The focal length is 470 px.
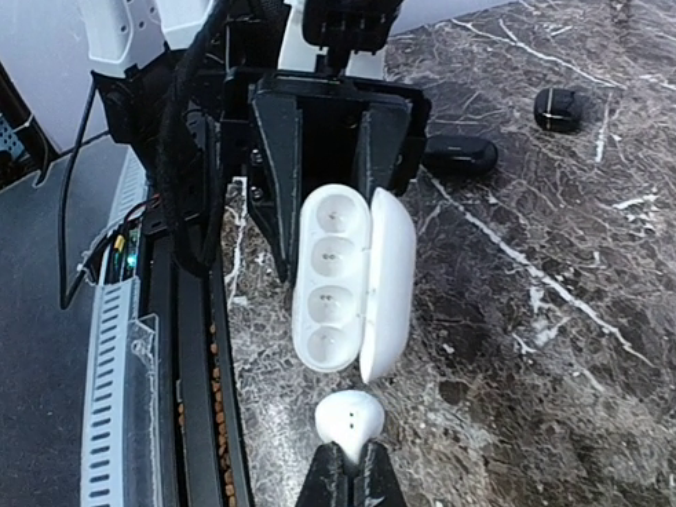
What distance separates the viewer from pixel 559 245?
0.996ft

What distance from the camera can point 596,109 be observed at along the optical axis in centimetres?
38.8

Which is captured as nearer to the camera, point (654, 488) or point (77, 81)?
point (654, 488)

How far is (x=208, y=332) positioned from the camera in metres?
0.34

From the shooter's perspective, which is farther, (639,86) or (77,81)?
(77,81)

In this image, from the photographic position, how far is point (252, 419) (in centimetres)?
28.0

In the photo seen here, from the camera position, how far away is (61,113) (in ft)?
1.98

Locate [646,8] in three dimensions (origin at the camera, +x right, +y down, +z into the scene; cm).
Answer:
(43.9, -34.0, 50.6)

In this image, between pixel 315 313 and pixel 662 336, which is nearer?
pixel 315 313

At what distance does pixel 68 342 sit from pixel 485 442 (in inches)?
13.35

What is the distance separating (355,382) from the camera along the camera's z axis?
0.920ft

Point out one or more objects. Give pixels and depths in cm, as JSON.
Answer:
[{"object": "counter", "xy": [581, 306], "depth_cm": 26.8}, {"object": "open white charging case", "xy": [340, 278], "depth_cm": 16.3}, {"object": "white earbud", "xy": [350, 418], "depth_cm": 9.6}]

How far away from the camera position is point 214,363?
1.066ft

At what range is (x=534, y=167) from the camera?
361 millimetres

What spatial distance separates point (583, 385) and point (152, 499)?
0.871 feet

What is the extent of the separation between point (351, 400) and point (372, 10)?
0.14 metres

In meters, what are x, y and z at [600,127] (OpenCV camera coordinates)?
(0.239, -0.112, 0.371)

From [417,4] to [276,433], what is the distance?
61.7 centimetres
